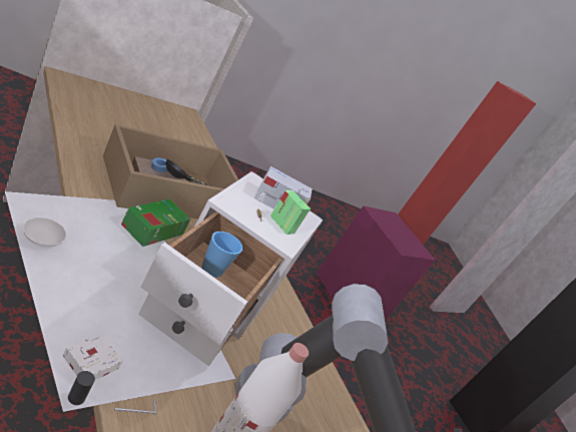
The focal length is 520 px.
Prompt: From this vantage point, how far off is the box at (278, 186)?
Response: 4.2 ft.

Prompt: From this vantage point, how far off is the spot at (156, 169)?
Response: 5.3 ft.

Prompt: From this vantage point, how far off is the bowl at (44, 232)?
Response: 4.1 ft.

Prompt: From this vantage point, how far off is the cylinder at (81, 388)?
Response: 3.0 ft.

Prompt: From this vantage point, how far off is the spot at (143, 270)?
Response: 4.3 ft.

